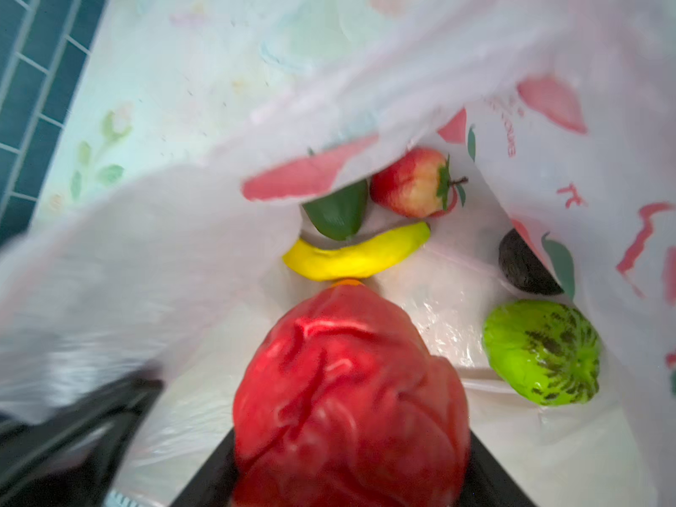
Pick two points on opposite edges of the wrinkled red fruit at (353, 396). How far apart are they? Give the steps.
True size ≈ 6.2 cm
Opposite edges: (235, 396), (464, 396)
Size in pixels = 464 - 235 = 229 px
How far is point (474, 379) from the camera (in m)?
0.256
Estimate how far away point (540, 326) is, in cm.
19.8
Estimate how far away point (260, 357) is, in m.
0.080
